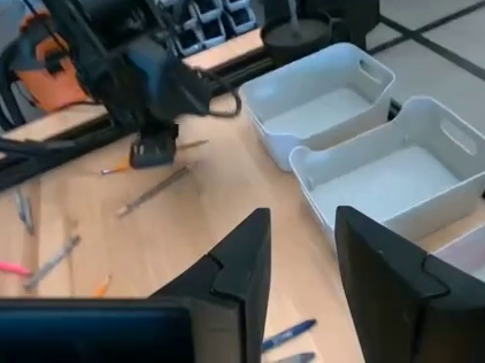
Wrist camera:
**Question:** Could you estimate how far the blue pen seen at <299, 329> is from the fingertips of the gripper?
**Answer:** 12.1 in

